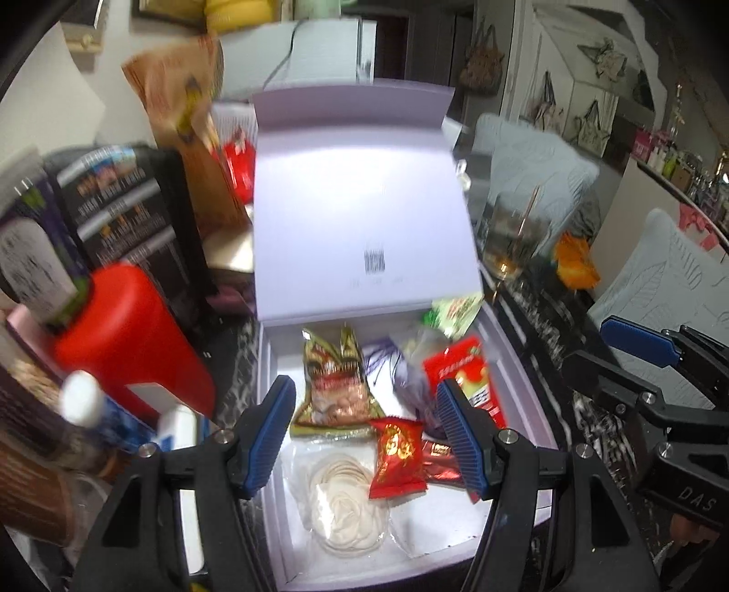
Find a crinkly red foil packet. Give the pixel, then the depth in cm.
(397,456), 19 centimetres
